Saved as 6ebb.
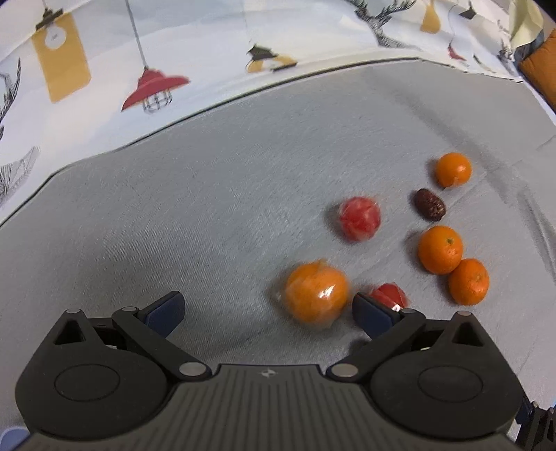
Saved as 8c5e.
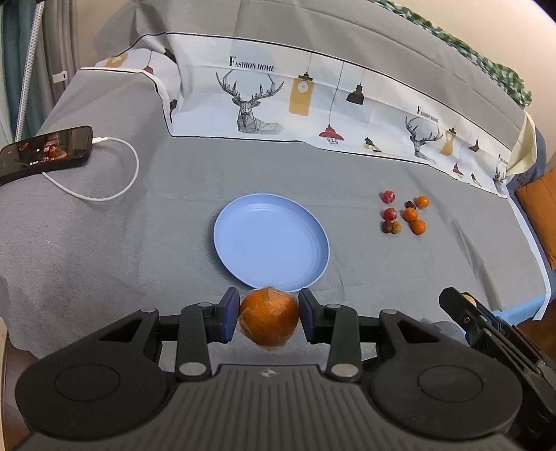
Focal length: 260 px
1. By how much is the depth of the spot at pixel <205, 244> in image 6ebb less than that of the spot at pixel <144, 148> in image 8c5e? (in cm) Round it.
24
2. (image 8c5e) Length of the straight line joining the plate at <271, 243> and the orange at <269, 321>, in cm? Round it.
33
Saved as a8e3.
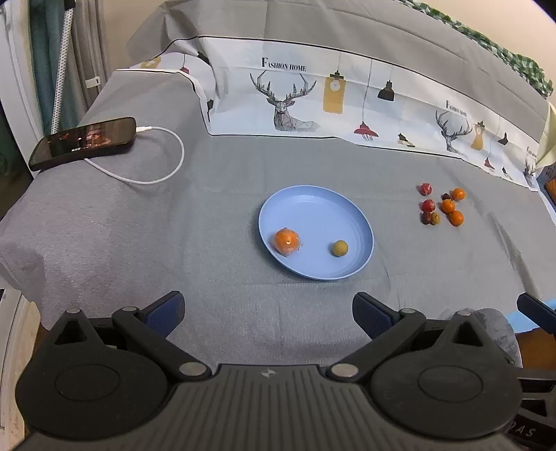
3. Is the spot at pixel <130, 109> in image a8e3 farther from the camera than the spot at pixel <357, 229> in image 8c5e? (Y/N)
N
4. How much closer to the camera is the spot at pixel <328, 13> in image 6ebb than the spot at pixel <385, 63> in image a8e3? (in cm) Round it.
32
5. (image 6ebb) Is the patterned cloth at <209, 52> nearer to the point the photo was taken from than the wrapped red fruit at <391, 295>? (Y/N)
N
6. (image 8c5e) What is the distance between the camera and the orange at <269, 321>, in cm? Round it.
12
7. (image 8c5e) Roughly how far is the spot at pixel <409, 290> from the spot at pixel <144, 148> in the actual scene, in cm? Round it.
58
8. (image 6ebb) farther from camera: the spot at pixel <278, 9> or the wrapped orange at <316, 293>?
spot at pixel <278, 9>
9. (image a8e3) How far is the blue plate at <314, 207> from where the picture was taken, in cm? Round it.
47
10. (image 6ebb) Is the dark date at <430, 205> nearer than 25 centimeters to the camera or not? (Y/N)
Y
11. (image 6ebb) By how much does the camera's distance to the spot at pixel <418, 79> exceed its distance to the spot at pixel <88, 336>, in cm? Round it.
20
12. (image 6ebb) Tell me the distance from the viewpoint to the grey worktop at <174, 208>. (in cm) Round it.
18
